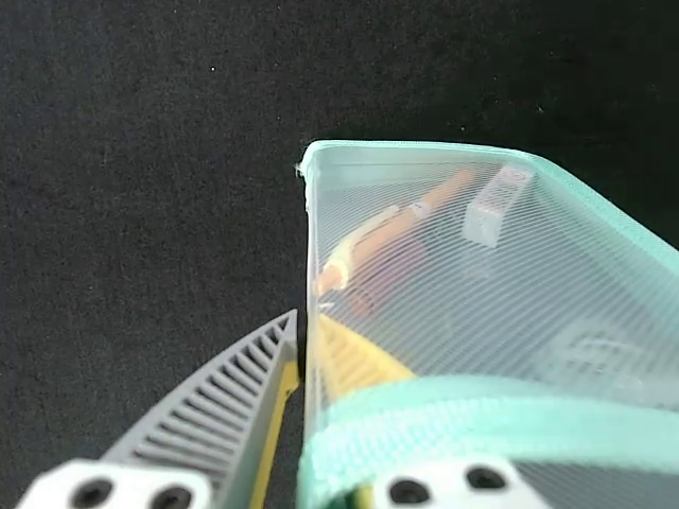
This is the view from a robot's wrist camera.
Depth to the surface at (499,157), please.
Roughly 233 millimetres
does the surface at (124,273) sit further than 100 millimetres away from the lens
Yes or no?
Yes
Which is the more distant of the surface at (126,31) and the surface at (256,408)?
The surface at (126,31)
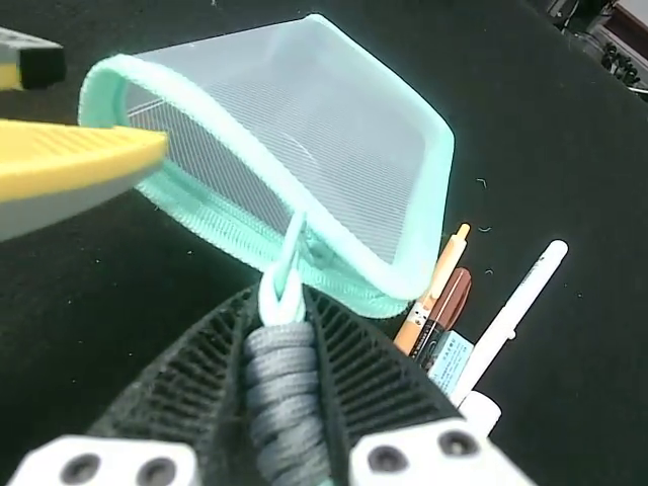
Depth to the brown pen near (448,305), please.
Roughly 280 millimetres
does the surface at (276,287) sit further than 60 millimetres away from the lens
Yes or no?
Yes
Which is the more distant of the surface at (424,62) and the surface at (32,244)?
The surface at (424,62)
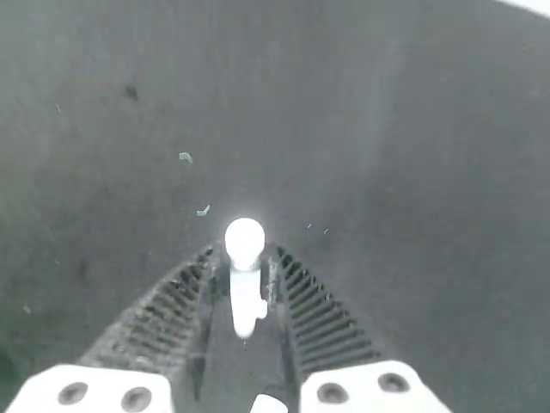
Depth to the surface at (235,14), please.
Roughly 252 millimetres
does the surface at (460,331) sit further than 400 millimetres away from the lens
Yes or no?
No
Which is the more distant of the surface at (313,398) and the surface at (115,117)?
The surface at (115,117)
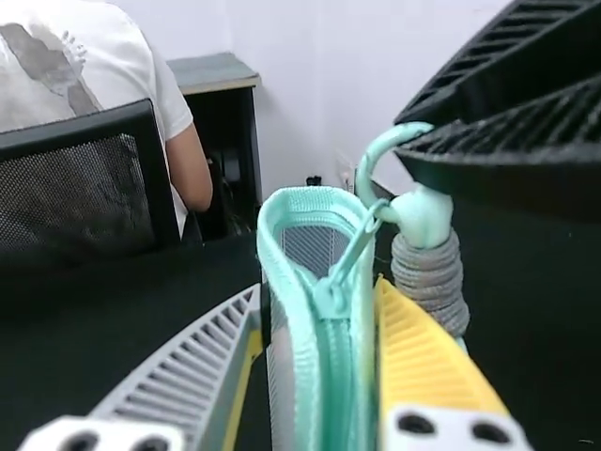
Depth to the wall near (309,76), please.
Roughly 1670 millimetres
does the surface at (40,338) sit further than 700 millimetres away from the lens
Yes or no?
No
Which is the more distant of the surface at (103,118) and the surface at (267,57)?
The surface at (267,57)
